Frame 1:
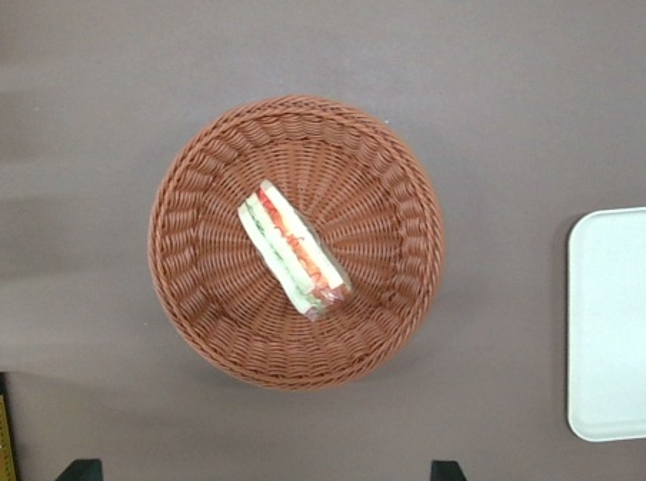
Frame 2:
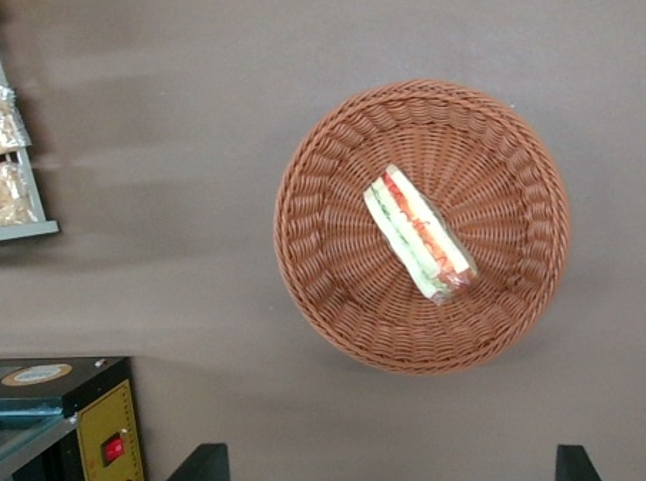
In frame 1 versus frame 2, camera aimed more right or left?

Right.

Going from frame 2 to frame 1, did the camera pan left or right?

Right.

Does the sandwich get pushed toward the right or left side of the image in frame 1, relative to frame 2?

Left.

